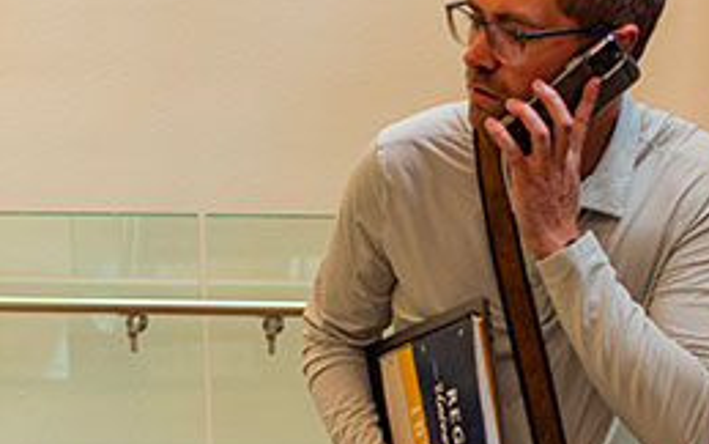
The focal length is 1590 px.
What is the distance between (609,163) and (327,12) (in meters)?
3.44

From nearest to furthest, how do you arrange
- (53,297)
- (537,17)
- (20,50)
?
1. (537,17)
2. (53,297)
3. (20,50)

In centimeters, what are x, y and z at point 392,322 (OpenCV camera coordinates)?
(6, 15, 239)

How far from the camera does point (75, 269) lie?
15.1 feet

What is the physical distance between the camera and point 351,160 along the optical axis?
554 centimetres

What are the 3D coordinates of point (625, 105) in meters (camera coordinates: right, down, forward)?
(0.34, -0.15, 2.03)

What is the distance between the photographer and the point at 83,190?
5588 millimetres

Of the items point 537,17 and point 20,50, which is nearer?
point 537,17

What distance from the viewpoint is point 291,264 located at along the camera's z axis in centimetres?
459

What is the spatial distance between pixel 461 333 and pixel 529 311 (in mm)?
94

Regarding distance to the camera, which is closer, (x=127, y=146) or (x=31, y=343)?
(x=31, y=343)

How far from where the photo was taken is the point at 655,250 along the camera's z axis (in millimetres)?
2037

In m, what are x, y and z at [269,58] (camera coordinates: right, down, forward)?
(-0.29, -0.55, 5.43)

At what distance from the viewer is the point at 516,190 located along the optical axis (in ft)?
6.35

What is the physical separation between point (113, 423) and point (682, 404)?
2.97 metres

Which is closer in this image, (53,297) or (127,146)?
(53,297)

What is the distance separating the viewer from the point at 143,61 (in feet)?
17.9

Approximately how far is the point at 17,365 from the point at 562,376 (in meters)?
2.84

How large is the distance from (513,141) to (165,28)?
363 cm

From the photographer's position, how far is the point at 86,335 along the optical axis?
4.58 m

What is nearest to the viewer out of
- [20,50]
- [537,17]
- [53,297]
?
[537,17]

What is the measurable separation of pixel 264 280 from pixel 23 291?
710mm

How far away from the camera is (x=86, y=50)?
5444mm
